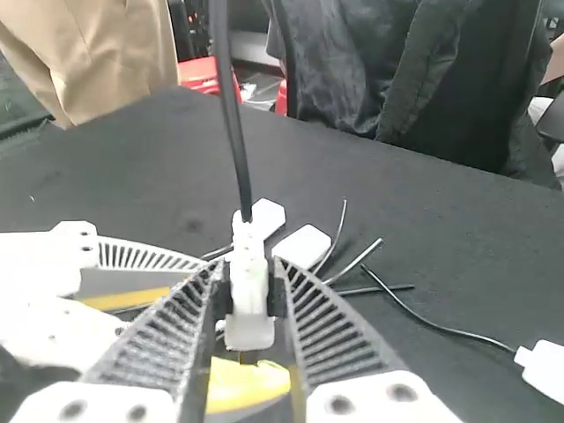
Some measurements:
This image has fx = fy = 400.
Tell me the distance from the camera to the white two-prong plug located at (247, 299).
A) 220 mm
B) 120 mm
=> B) 120 mm
Measure how far the white two-prong plug located at (247, 299) and the point at (350, 372) are from each other.
A) 44 mm
B) 71 mm
=> A) 44 mm
The point at (350, 372) vs the point at (182, 188): is the first one farther from the camera?
A) Yes
B) No
=> B) No
